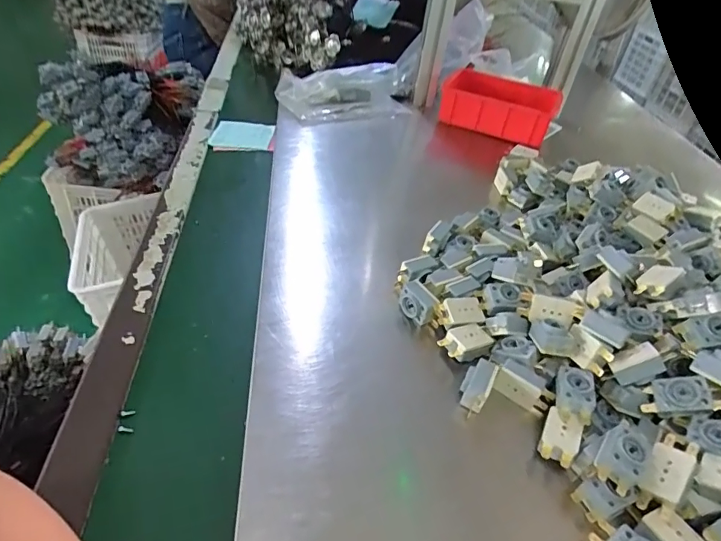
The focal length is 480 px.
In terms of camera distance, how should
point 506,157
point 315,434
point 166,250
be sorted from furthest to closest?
point 506,157 → point 166,250 → point 315,434

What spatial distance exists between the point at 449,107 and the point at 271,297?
56.2 cm

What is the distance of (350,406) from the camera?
0.389 meters

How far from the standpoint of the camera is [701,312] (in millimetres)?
409

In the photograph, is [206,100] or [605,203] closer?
[605,203]

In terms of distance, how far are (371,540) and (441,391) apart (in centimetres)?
14.3

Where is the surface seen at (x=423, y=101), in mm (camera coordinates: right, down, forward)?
(125, -338, 958)

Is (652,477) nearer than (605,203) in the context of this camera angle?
Yes

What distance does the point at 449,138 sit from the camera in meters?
0.877

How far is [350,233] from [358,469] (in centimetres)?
29.8

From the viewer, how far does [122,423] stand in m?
0.378

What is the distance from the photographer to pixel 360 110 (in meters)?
0.866

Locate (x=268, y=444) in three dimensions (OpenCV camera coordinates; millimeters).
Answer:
(-69, 131, 362)

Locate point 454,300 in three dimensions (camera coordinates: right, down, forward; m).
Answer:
(0.090, 0.029, 0.459)

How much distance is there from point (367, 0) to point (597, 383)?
3.379 ft

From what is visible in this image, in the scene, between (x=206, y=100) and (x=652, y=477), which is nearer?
(x=652, y=477)

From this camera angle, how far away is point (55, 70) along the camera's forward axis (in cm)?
126.0

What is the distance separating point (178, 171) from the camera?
0.669 m

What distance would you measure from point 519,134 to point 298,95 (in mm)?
395

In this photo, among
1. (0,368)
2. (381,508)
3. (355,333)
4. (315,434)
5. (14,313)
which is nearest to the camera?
(381,508)

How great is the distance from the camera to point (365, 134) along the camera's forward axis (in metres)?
0.895

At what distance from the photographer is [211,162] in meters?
0.724

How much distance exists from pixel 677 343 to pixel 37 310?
171.1 cm
